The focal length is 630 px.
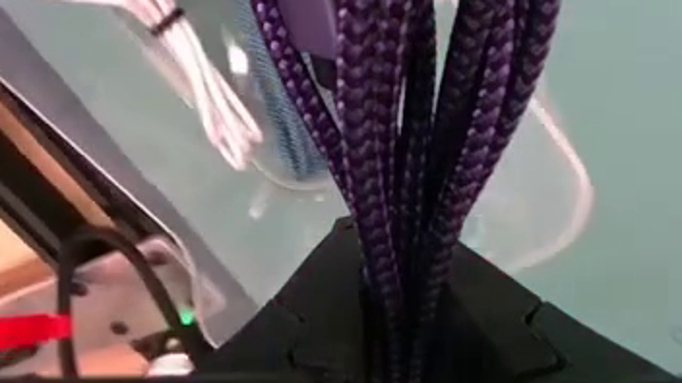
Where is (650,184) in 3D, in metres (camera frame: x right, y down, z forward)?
(0.118, -0.003, 0.241)

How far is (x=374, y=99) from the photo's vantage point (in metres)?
0.07

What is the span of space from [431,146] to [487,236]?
0.20m

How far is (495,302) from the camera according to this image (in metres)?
0.07

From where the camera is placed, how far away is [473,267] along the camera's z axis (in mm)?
86

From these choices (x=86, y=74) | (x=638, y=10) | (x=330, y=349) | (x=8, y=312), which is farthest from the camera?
(x=8, y=312)

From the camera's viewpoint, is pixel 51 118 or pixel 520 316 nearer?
pixel 520 316

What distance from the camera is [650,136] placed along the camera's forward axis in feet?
0.75

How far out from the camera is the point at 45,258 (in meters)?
0.30

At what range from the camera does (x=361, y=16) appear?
2.54 inches

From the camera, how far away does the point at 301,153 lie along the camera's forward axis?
0.24 meters

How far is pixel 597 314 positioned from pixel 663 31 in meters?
0.14

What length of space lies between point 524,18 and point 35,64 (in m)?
0.23

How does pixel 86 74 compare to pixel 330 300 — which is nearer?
pixel 330 300

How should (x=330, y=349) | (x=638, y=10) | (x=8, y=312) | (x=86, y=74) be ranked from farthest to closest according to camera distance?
(x=8, y=312), (x=86, y=74), (x=638, y=10), (x=330, y=349)

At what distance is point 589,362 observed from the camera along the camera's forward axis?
62 millimetres

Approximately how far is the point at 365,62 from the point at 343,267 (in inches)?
1.17

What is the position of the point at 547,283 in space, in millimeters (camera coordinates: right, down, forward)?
(91, 40, 282)

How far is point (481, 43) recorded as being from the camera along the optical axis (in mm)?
67

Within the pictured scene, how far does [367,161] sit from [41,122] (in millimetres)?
226

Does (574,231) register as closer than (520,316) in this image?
No

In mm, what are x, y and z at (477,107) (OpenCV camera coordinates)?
(16, -10, 71)

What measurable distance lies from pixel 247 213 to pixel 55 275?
0.347 feet
